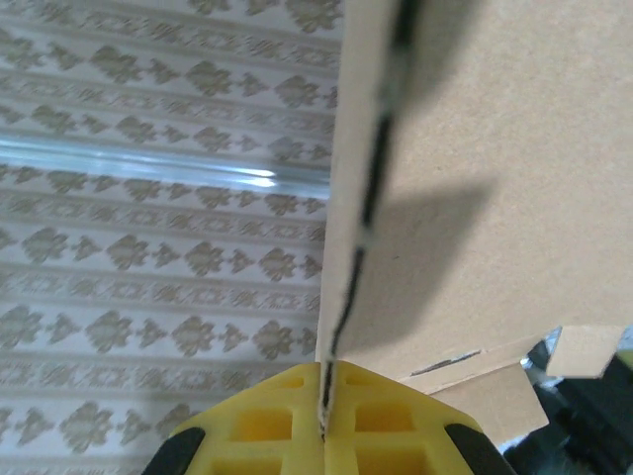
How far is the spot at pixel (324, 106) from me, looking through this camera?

64.3 cm

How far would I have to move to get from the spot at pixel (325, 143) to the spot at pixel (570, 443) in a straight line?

59.5 cm

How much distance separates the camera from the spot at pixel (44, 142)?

71.1 cm

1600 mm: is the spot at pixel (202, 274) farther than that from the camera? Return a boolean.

False

